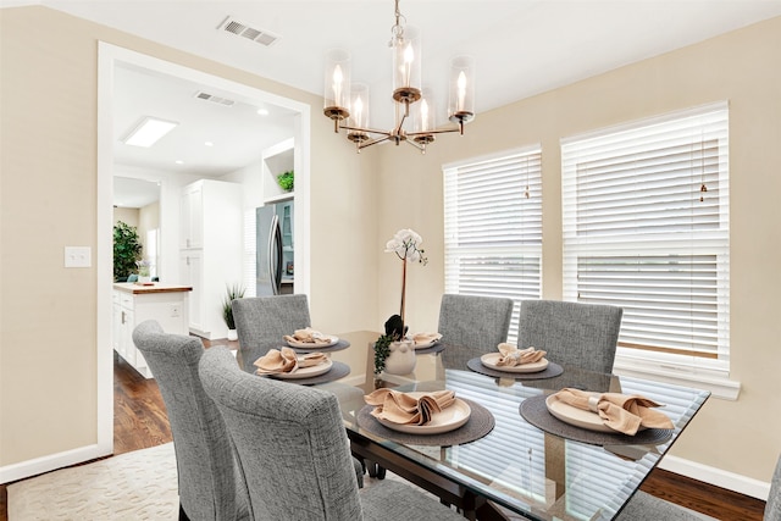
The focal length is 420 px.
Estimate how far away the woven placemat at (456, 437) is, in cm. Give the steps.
Edge pixels: (359, 426), (495, 418)
Real size ≈ 34.1 cm
Size in the image = √((495 − 359)² + (426 − 418)²) = 136 px
Depth = focal length × real size / size in the image = 420 × 34.1 / 136 = 105.3 cm
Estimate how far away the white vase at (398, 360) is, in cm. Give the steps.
Edge pixels: (400, 341), (400, 375)
Real size ≈ 13.1 cm
Size in the image = 375 − 341 = 34 px
Depth = focal length × real size / size in the image = 420 × 13.1 / 34 = 161.8 cm
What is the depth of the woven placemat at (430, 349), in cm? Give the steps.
Edge pixels: (415, 351), (444, 346)
Real size ≈ 13.9 cm
Size in the image = √((444 − 415)² + (351 − 346)²) = 29 px
Depth = focal length × real size / size in the image = 420 × 13.9 / 29 = 201.3 cm
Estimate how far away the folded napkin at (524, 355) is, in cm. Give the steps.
Edge pixels: (498, 352), (546, 354)
Real size ≈ 18.8 cm
Size in the image = √((546 − 498)² + (354 − 352)²) = 48 px
Depth = focal length × real size / size in the image = 420 × 18.8 / 48 = 164.5 cm
